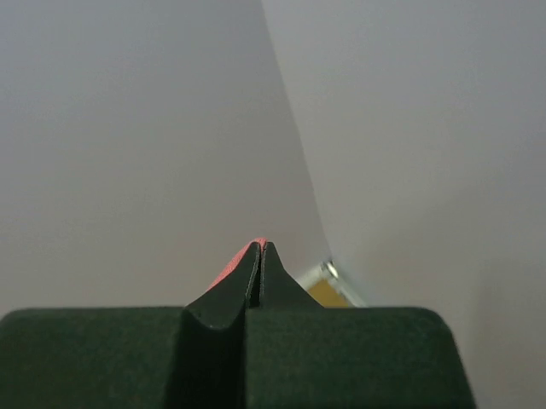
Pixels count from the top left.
Which of the surface at <98, 388> or the surface at <224, 40> is the shorter distance from the camera?
The surface at <98, 388>.
Which is closer to where the photo was taken from, the surface at <59, 180> or the surface at <230, 203>?
The surface at <59, 180>.
Depth comparison between the surface at <211, 33> and the surface at <158, 244>: which is farther?
The surface at <158, 244>.
Say the depth of the surface at <471, 106>. Roughly is fine.
271 millimeters.
Give an estimate of the distance between the surface at <230, 203> and the surface at <224, 40>. Roughly is fine.
248 millimeters.
